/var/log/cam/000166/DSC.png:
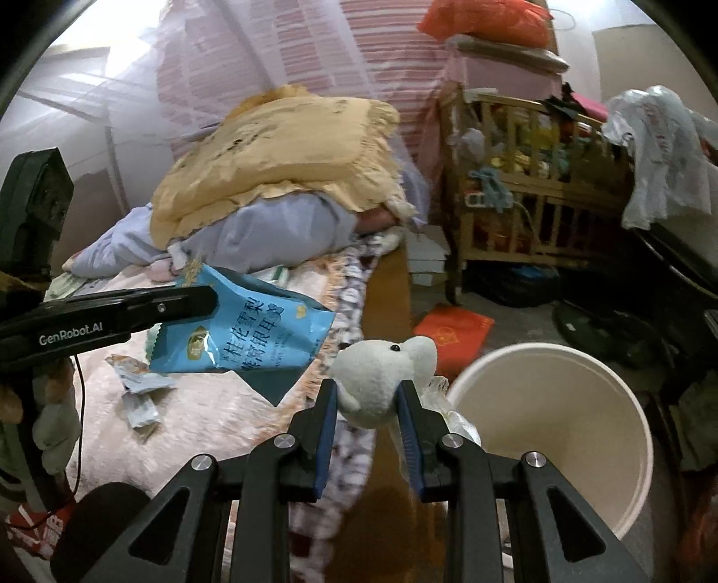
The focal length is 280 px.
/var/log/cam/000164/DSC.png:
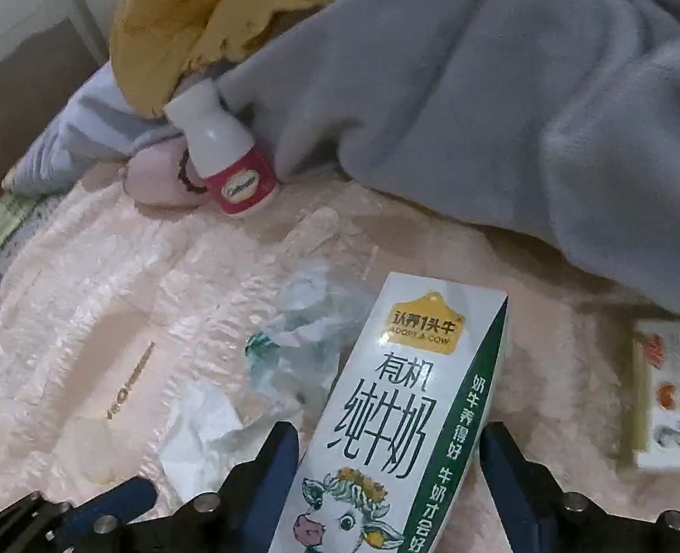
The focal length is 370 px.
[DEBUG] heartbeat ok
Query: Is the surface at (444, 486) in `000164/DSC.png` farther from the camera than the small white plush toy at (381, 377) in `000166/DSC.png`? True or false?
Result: false
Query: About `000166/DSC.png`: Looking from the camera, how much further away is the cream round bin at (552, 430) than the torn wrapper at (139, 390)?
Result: around 0.062 m
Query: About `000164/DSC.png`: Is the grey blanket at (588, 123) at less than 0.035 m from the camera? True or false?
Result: false
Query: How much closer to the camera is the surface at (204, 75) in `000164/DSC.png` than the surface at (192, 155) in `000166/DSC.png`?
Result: 0.336 m
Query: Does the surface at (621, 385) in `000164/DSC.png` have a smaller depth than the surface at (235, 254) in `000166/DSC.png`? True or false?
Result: true
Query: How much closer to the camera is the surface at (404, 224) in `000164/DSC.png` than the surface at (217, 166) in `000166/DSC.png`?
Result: 0.284 m
